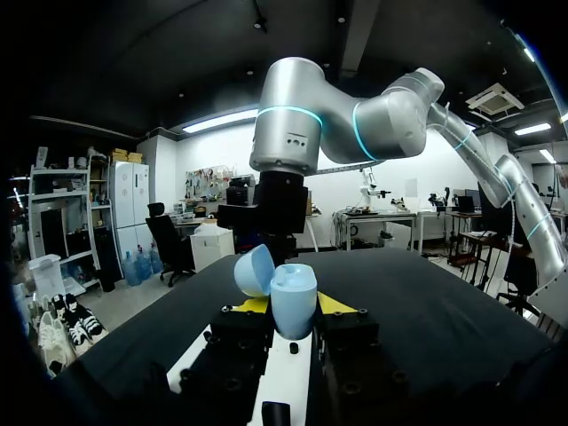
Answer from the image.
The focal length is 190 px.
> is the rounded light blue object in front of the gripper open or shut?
It is open, with its lid tipped to the left.
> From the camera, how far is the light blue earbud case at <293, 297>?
0.09 metres
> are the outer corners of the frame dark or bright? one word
Dark
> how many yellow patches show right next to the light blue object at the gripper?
There are two yellow patches, one on each side.
